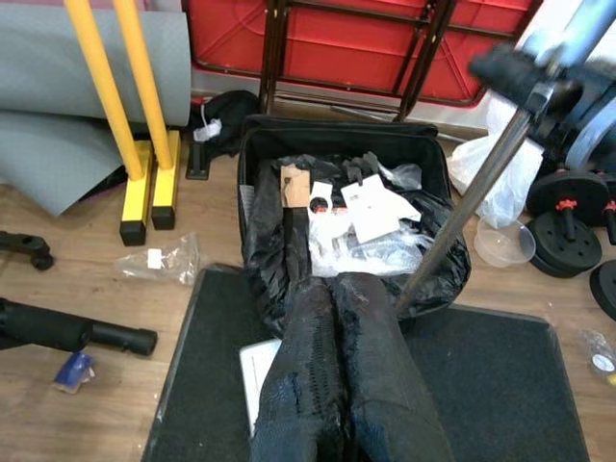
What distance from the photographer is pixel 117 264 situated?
88.6 cm

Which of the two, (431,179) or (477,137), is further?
(477,137)

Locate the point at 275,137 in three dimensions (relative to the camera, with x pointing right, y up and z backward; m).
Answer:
(-0.090, 0.210, -0.880)

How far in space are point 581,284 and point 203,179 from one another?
3.735ft

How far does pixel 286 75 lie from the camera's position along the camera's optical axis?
1074 millimetres

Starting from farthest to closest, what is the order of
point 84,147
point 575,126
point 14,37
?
point 84,147 → point 14,37 → point 575,126

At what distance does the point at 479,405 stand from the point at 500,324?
22.5cm

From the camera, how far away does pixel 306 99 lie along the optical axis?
1124 millimetres

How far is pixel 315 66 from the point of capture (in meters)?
1.060

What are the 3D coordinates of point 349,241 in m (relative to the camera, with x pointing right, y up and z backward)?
(0.077, -0.026, -0.876)

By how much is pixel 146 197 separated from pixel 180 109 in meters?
0.246

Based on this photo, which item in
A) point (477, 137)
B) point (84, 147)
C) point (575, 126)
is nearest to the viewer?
point (575, 126)

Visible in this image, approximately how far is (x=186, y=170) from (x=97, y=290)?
408mm

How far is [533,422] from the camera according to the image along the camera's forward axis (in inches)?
34.82

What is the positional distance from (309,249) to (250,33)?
588mm

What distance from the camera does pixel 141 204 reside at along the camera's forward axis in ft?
3.193

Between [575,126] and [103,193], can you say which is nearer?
[575,126]

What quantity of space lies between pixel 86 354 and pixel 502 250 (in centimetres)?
110.3

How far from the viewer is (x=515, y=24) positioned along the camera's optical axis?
0.973 m

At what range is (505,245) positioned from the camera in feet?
3.772

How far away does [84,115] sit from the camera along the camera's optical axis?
2.891 feet

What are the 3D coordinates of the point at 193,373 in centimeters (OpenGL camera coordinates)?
(-26.0, -30.8, -82.2)

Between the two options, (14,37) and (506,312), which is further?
(506,312)
